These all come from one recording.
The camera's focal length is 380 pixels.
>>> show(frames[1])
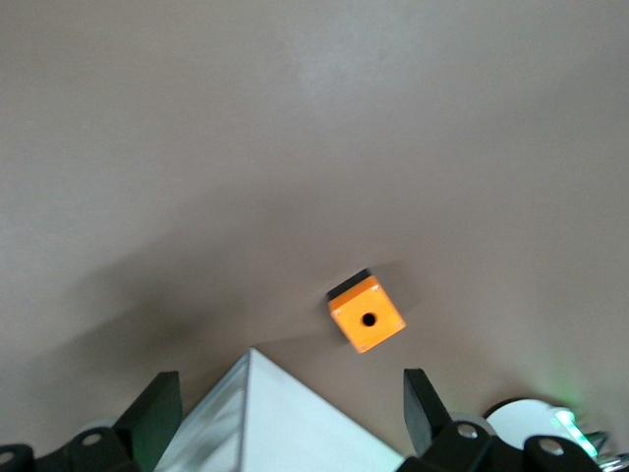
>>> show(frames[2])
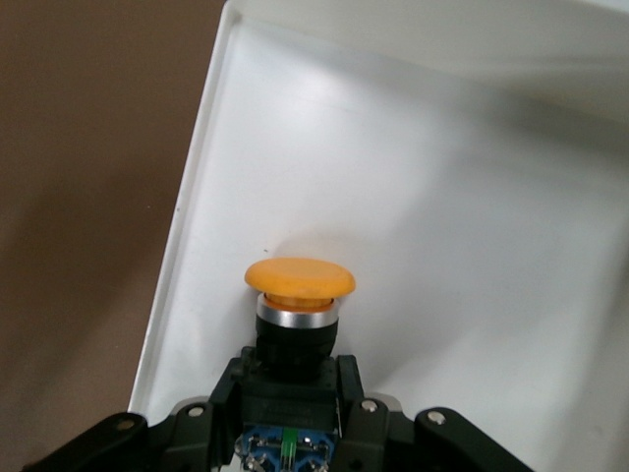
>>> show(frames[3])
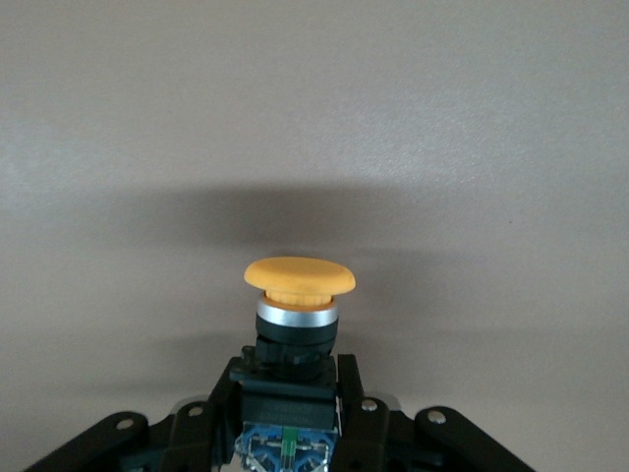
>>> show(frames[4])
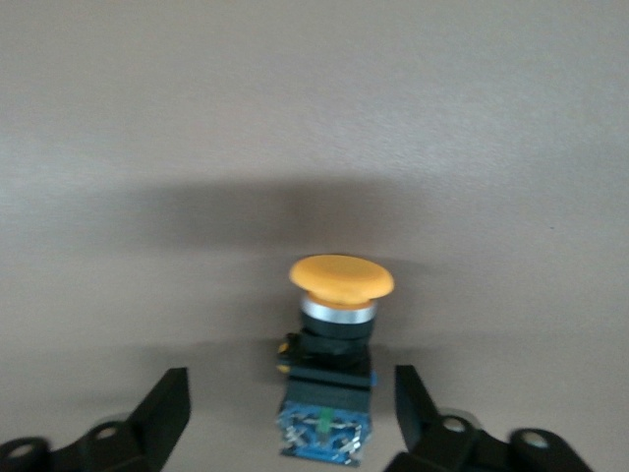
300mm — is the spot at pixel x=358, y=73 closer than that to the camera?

Yes.

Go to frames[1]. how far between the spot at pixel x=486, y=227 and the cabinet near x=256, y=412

400mm.

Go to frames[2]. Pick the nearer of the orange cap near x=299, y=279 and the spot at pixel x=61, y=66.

The orange cap near x=299, y=279.

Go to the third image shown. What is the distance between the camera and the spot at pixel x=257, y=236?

181mm.

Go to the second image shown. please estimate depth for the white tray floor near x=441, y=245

164mm.

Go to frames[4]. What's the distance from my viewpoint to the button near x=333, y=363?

144mm.

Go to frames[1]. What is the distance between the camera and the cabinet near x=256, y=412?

439mm.

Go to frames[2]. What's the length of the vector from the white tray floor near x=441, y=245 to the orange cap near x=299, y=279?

69mm.

